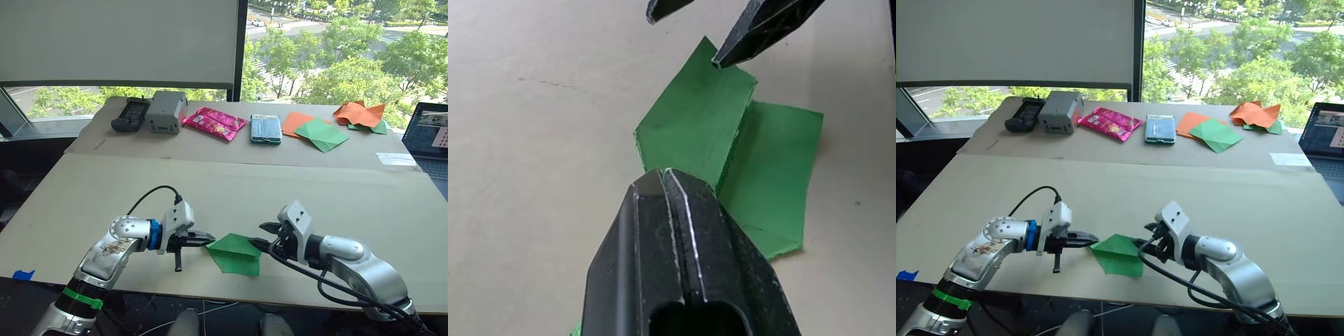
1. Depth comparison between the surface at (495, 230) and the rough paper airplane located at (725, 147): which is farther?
Between the surface at (495, 230) and the rough paper airplane located at (725, 147), the object deeper in the scene is the rough paper airplane located at (725, 147).
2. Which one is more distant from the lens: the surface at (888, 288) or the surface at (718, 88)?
Between the surface at (718, 88) and the surface at (888, 288), the one that lies farther from the camera is the surface at (718, 88).
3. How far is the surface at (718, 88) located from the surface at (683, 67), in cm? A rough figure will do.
Straight-line distance, the surface at (718, 88) to the surface at (683, 67): 2 centimetres.
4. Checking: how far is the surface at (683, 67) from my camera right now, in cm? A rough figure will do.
The surface at (683, 67) appears at a camera distance of 21 centimetres.
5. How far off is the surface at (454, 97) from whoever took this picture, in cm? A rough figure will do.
Looking through the camera, the surface at (454, 97) is about 18 centimetres away.
